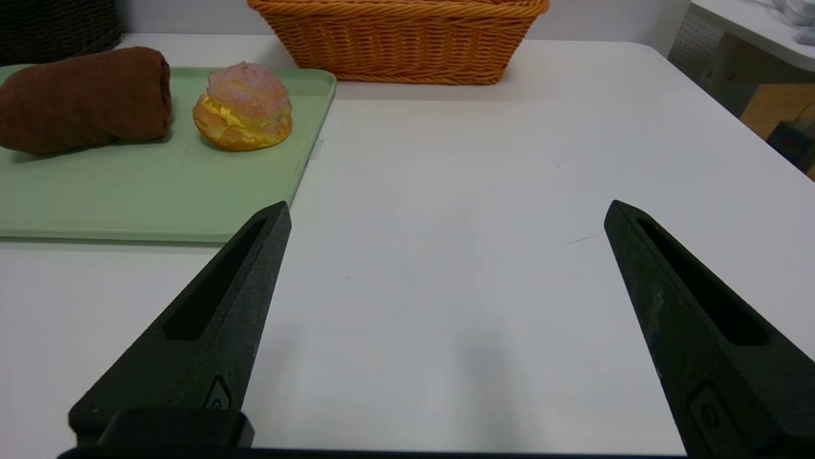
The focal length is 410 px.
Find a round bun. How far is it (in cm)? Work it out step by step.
Pixel: (242, 110)
Opposite edges: (194, 120), (288, 95)
Apparent size = sqrt((288 - 194)^2 + (120 - 95)^2) = 97 px
True size ≈ 7.6 cm
Depth = focal length * true size / apparent size = 410 * 7.6 / 97 = 32.1 cm
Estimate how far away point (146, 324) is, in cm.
21.6
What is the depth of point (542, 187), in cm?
31.3
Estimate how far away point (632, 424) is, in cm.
18.1
